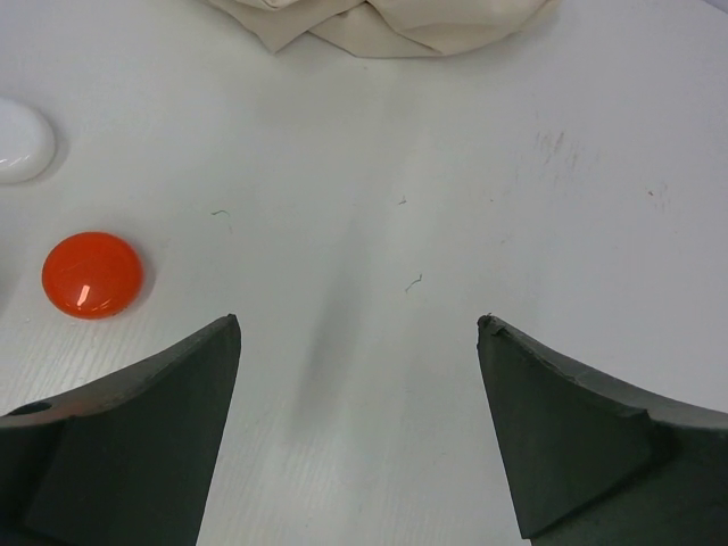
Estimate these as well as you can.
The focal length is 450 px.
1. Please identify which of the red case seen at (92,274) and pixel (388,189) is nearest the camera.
the red case seen at (92,274)
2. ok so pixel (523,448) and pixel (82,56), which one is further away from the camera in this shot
pixel (82,56)
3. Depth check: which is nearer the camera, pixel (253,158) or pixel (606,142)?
pixel (253,158)
